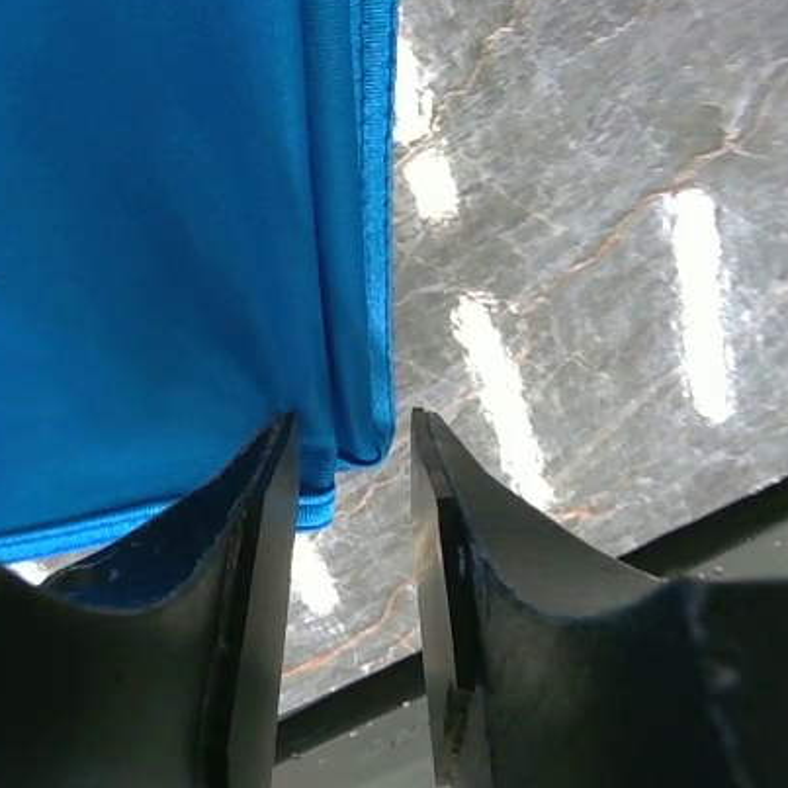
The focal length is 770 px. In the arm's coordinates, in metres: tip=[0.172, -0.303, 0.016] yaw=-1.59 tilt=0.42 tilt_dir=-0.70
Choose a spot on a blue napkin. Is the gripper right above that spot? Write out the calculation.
Blue napkin: pixel (57, 114)
Going straight down, the gripper lands at: (346, 419)
Error right in the image ≈ -0.042 m
Error up in the image ≈ 0.064 m
Image right, in the arm's axes = (cos(yaw), sin(yaw)) = (cos(-1.59), sin(-1.59)) = (-0.019, -1.000)
Image up, in the arm's axes = (-sin(yaw), cos(yaw)) = (1.000, -0.019)
Move = error right * image right + error up * image up = -0.042 * (-0.019, -1.000) + 0.064 * (1.000, -0.019) = (0.065, 0.041) m
Goal = tip + move = (0.172, -0.303) + (0.065, 0.041) = (0.237, -0.262) m
Distance to move = sqrt(0.065^2 + 0.041^2) = 0.077 m
Lined up (within 0.02 m)? 0.077 >= 0.02, so no
